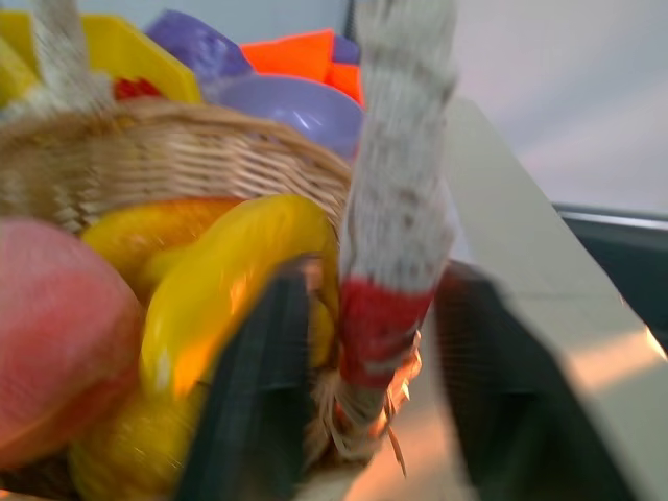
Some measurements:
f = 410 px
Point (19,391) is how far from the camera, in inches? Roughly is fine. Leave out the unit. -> 4
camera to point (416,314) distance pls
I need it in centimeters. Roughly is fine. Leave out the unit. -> 7
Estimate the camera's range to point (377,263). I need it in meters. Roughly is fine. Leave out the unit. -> 0.07
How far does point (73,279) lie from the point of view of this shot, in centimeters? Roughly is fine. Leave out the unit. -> 12
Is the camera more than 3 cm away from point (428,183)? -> yes
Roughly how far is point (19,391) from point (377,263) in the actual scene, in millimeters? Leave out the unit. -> 104
